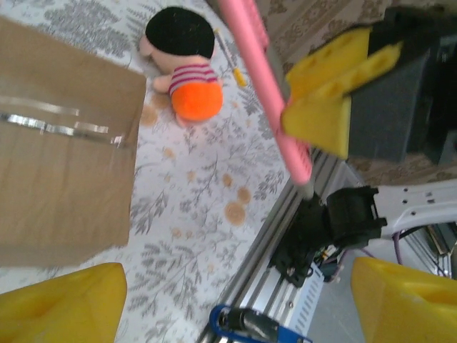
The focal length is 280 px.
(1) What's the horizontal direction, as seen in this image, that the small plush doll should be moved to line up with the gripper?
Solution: right
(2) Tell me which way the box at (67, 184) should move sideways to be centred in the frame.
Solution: right
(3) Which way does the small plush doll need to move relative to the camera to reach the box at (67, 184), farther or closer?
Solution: closer
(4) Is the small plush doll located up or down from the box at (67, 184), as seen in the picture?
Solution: up
